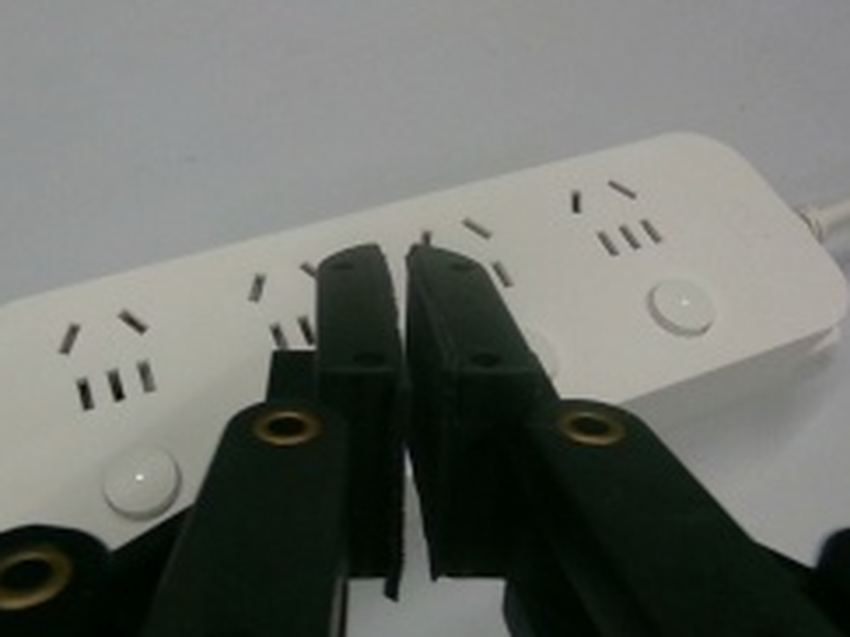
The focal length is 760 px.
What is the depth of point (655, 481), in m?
0.07
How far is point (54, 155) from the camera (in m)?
0.24
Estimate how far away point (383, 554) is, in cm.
8.8
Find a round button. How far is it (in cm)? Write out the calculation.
Position in the image: (141, 481)
Endpoints: (109, 503), (177, 469)
Size in the image = sqrt((177 - 109)^2 + (503 - 469)^2) = 76 px
Real size ≈ 1.4 cm
Distance = focal length * real size / size in the image = 760 * 1.4 / 76 = 14.0 cm
